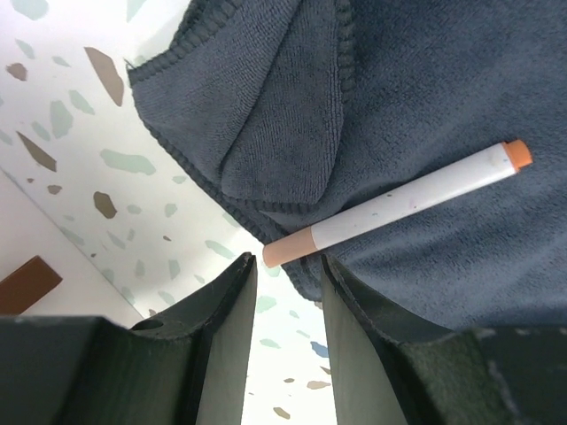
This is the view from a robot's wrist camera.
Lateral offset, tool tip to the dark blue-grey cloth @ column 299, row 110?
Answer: Right by 0.5 cm
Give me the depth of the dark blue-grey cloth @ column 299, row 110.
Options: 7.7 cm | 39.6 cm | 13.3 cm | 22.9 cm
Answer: 13.3 cm
